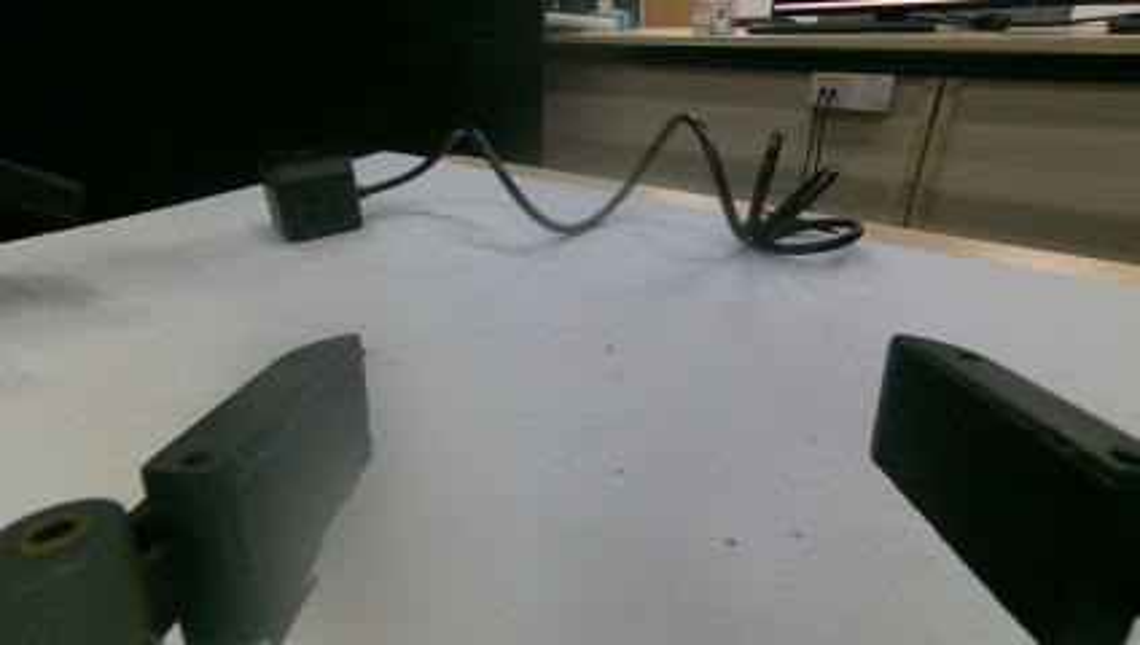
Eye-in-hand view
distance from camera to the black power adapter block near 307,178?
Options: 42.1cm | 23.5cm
42.1cm
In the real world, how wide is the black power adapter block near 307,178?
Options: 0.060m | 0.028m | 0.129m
0.060m
